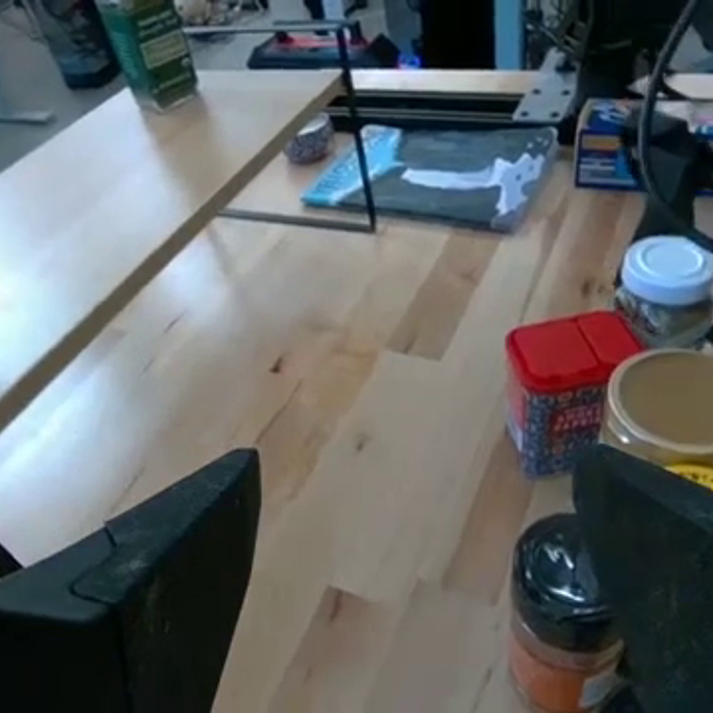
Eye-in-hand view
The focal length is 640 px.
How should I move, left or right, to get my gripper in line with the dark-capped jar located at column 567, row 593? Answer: My answer: right.
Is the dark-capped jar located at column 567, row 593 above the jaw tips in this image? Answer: No.
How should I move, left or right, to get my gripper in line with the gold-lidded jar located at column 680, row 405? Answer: My answer: right.
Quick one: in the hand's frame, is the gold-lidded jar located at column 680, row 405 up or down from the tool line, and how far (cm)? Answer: Go 5.2 cm down.
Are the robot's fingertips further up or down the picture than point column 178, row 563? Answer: The robot's fingertips are further up in the picture.
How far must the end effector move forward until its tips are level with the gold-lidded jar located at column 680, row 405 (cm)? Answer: 14.7 cm ahead.
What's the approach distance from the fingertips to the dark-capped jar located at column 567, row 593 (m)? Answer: That'd be 0.086 m.
